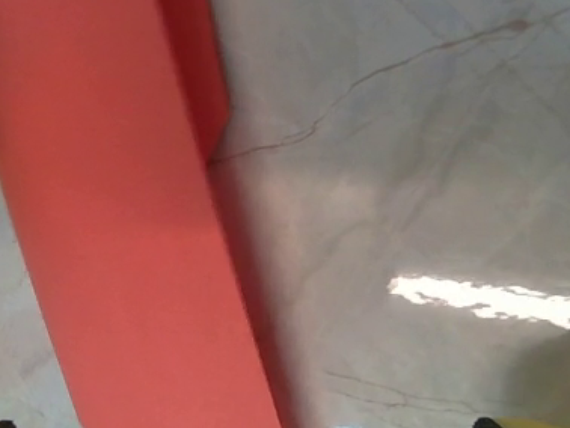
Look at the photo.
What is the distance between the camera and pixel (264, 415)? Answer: 130 millimeters
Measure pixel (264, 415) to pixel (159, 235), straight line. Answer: 46 millimeters
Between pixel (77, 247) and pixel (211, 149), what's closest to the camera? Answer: pixel (211, 149)
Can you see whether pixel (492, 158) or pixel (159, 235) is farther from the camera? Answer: pixel (159, 235)
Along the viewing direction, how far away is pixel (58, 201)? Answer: 143 millimeters
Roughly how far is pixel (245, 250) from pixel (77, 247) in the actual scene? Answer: 49 millimeters
